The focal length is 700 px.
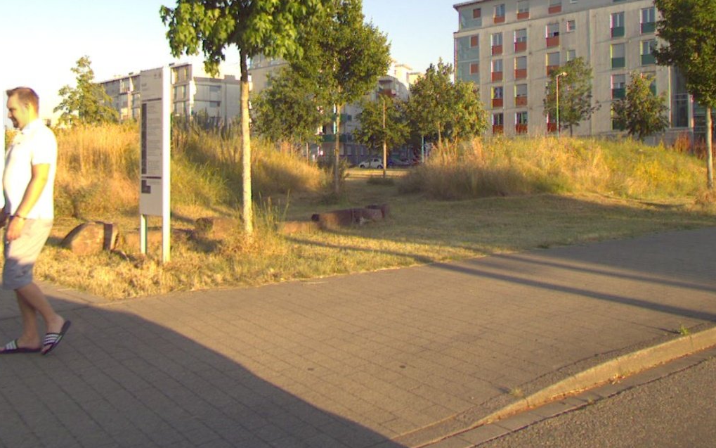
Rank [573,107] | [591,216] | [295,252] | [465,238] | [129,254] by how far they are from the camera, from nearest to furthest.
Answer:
[129,254], [295,252], [465,238], [591,216], [573,107]

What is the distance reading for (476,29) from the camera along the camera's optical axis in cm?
7829

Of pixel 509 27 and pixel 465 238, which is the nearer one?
pixel 465 238

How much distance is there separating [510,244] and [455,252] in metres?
1.19

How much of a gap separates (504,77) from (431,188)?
59.6 m

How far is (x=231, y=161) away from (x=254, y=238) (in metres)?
13.1

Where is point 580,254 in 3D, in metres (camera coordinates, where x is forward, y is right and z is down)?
(9.30, 2.77, 0.33)

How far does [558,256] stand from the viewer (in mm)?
9039

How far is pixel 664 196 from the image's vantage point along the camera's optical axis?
1981 centimetres

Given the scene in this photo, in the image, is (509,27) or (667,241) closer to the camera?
(667,241)

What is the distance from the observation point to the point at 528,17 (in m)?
73.7

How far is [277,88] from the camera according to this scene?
44.0 m

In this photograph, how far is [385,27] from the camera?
20.2m

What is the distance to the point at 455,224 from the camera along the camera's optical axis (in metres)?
12.5

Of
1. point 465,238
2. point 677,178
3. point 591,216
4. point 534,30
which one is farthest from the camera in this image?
point 534,30

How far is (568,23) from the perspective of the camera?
70777mm

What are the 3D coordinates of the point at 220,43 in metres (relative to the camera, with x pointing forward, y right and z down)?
(8.63, -1.74, -2.22)

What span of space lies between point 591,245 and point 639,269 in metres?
1.78

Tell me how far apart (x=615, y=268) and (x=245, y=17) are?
5082 mm

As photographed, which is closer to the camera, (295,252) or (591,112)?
(295,252)

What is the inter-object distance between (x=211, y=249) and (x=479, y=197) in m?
9.61

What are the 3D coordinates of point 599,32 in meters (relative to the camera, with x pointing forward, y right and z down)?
(68.61, 23.02, -17.73)

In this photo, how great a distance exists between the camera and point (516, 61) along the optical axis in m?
76.2
